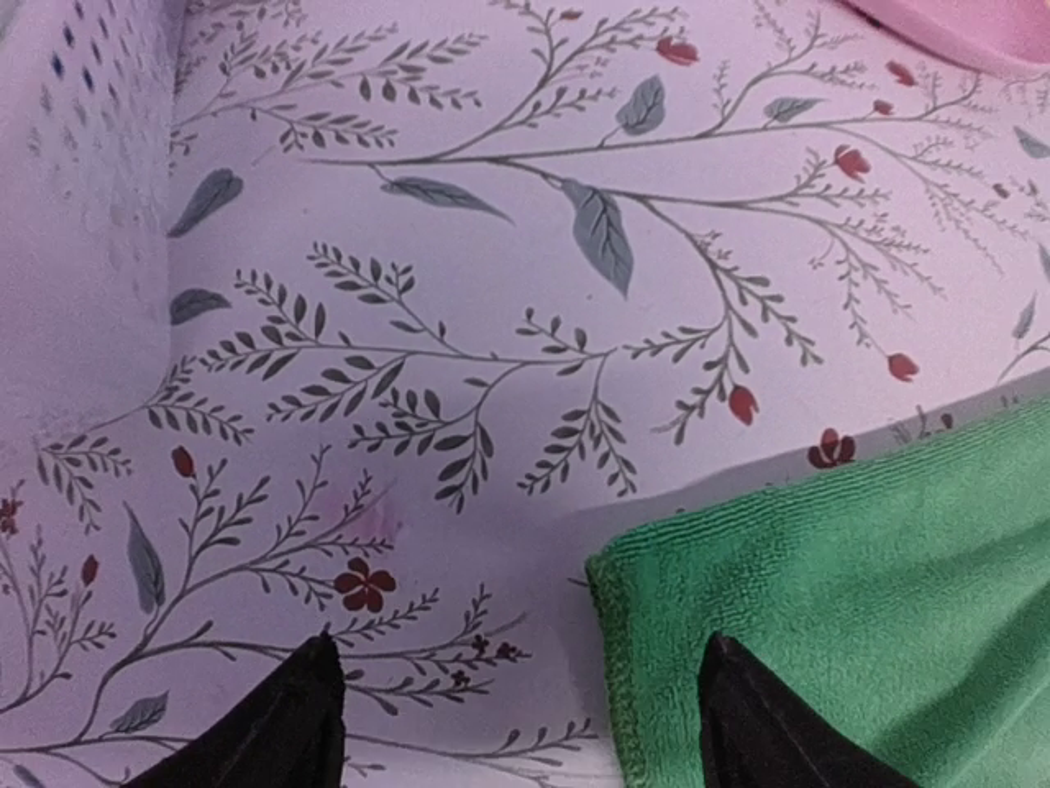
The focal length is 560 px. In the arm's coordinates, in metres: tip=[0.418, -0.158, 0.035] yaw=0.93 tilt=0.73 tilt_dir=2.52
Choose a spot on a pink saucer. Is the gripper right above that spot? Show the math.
Pink saucer: pixel (949, 33)
Spot straight below the gripper: (524, 639)
Offset right in the picture ≈ 0.181 m
Offset up in the picture ≈ 0.210 m
Picture right, in the arm's axes = (cos(yaw), sin(yaw)) = (cos(0.93), sin(0.93)) = (0.598, 0.802)
Picture up, in the arm's axes = (-sin(yaw), cos(yaw)) = (-0.802, 0.598)
Move = offset right · picture right + offset up · picture up = 0.181 · (0.598, 0.802) + 0.210 · (-0.802, 0.598) = (-0.060, 0.271) m
New position = tip + move = (0.418, -0.158) + (-0.060, 0.271) = (0.358, 0.113) m
Length of the move = √((-0.060)² + 0.271²) = 0.278 m
Lined up (within 0.02 m)? 0.278 ≥ 0.02, so no
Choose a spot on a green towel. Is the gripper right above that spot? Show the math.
Green towel: pixel (883, 581)
Spot straight below the gripper: (524, 639)
Offset right in the picture ≈ 0.098 m
Offset up in the picture ≈ 0.007 m
Picture right, in the arm's axes = (cos(yaw), sin(yaw)) = (cos(0.93), sin(0.93)) = (0.598, 0.802)
Picture up, in the arm's axes = (-sin(yaw), cos(yaw)) = (-0.802, 0.598)
Move = offset right · picture right + offset up · picture up = 0.098 · (0.598, 0.802) + 0.007 · (-0.802, 0.598) = (0.053, 0.083) m
New position = tip + move = (0.418, -0.158) + (0.053, 0.083) = (0.471, -0.075) m
Length of the move = √(0.053² + 0.083²) = 0.098 m
Lined up (within 0.02 m)? 0.098 ≥ 0.02, so no
